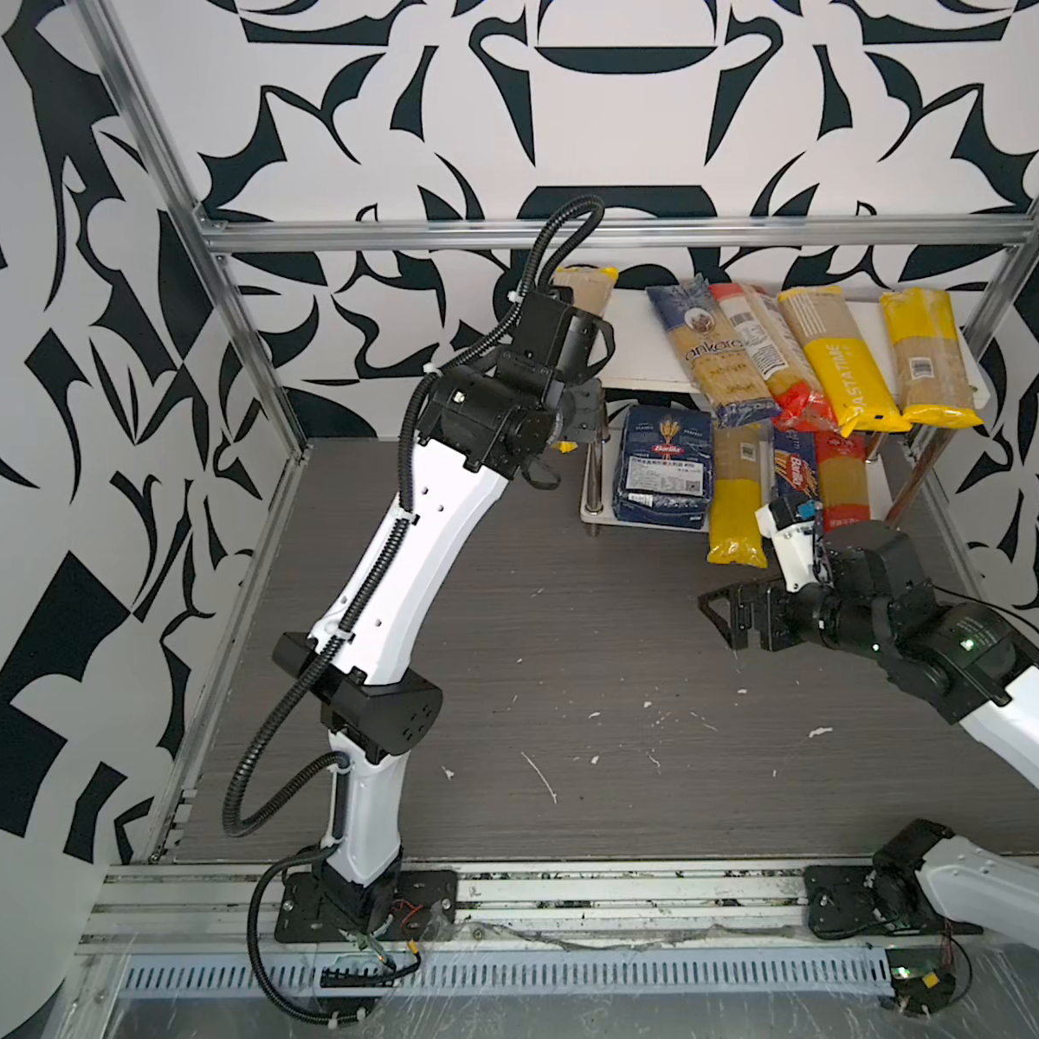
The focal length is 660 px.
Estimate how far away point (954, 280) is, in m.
1.017
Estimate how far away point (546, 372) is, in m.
0.514
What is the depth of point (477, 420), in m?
0.478
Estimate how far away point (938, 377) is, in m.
0.771
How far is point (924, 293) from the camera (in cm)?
89.2
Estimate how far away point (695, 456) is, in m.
1.030
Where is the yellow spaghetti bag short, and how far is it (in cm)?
(932, 384), 77.1 cm
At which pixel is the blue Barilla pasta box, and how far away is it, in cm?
(664, 474), 101.7 cm
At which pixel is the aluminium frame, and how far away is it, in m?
(1029, 229), 0.938 m
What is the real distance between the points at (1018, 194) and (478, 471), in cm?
93.0
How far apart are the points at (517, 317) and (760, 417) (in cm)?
34.8
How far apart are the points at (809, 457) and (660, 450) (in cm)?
25.2
